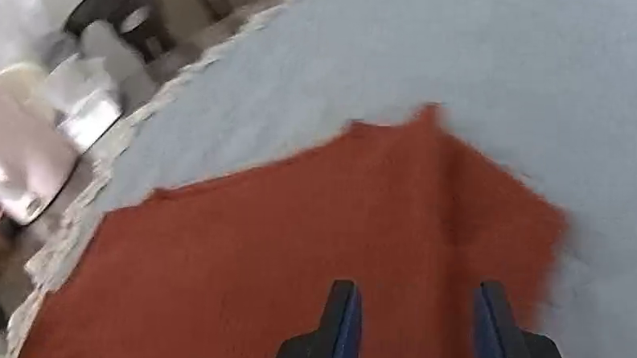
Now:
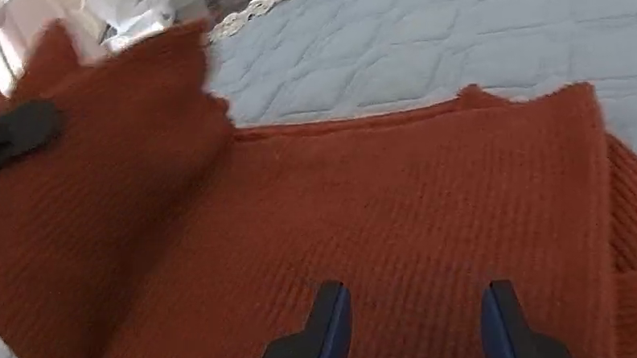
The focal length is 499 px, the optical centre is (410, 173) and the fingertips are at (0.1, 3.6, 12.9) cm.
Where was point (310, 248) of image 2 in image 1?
[241, 281]
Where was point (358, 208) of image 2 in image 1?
[274, 241]
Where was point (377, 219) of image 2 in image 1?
[289, 247]
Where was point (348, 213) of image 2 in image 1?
[267, 247]
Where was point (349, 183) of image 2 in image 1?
[265, 220]
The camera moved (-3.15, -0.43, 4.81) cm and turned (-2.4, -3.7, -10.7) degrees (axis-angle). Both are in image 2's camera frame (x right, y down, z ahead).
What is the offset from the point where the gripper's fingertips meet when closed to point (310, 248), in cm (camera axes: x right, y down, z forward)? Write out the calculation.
Match in image 1: (241, 281)
Lens distortion: too large to triangulate
Depth by eye ≈ 17.1 cm
Right of the camera = (x - centre x) · depth / focal length = (310 - 410) · 17.1 / 499 = -3.4 cm
Down from the camera = (y - centre y) · depth / focal length = (248 - 173) · 17.1 / 499 = 2.6 cm
Offset = (right, down, depth) - fingertips = (-3.4, 2.6, 17.1) - (0.1, 3.6, 12.9) = (-3.5, -1.0, 4.2) cm
If I closed now, would that point be between the fingertips? no
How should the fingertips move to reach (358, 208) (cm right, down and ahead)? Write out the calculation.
Match in image 1: (274, 241)
Lens distortion: small
Without the rotation = (274, 241) rotated by (2.4, 3.7, 10.7) degrees = (300, 196)
Disparity in x = 300 - 358 = -58 px
Pixels from centre = 300 - 410 = -110 px
Depth = (focal length · move right - pixels from centre · move ahead) / disparity = (499 · (-3.15) - (-110) · 4.81) / (-58) = (-1571.85 - (-529.1)) / (-58) = -1042.75 / (-58) = 18.0 cm
Right of the camera = (x - centre x) · depth / focal length = (358 - 410) · 18.0 / 499 = -1.9 cm
Down from the camera = (y - centre y) · depth / focal length = (208 - 173) · 18.0 / 499 = 1.3 cm
Offset = (right, down, depth) - fingertips = (-1.9, 1.3, 18.0) - (0.1, 3.6, 12.9) = (-2.0, -2.3, 5.1) cm
If I closed now, would that point be between the fingertips? no
